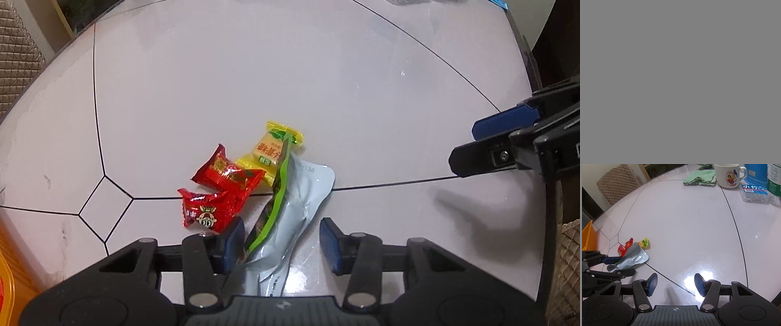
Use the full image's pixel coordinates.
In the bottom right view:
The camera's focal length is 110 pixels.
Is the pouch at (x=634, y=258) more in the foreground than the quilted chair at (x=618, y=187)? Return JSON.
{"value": true}
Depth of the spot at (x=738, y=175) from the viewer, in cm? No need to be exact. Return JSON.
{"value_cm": 25}
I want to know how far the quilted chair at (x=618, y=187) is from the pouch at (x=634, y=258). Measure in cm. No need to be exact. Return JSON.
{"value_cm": 111}
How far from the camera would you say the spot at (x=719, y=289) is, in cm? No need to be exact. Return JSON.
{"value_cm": 8}
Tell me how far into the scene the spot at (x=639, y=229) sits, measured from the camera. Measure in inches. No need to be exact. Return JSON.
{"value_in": 12}
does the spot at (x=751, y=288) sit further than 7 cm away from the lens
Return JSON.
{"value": true}
